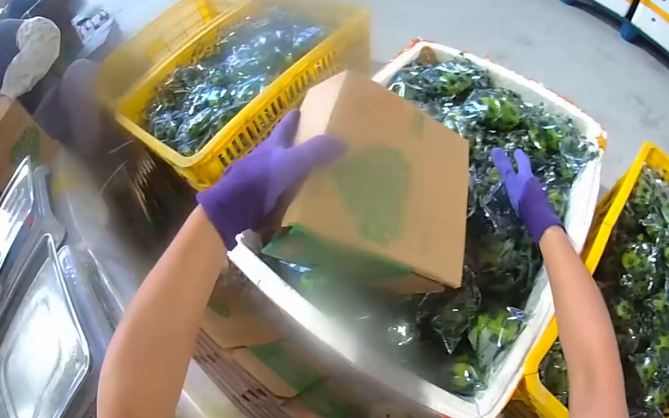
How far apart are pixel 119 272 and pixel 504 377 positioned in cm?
62.4

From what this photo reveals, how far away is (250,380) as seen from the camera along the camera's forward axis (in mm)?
415

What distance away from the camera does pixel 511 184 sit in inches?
15.81

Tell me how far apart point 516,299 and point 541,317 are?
0.281 ft

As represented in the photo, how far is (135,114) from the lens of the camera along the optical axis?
0.738 meters

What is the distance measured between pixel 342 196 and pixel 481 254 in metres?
0.220

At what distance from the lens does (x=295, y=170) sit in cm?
27.5

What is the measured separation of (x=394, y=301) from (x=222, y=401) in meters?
0.271

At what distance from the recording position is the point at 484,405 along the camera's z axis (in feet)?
0.987

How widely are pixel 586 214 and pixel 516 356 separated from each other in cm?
25.1

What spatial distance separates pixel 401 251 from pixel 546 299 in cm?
22.3

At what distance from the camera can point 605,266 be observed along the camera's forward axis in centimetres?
45.8

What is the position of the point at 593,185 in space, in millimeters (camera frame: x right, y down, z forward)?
(415, -48, 412)

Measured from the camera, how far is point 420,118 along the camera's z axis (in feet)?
1.200

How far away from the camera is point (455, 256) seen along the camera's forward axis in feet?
1.051

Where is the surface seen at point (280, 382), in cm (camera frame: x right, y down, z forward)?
(-8.6, 25.2, 43.4)

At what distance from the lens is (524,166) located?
44.4 centimetres

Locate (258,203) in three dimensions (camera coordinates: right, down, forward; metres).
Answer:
(-0.064, -0.005, 0.274)
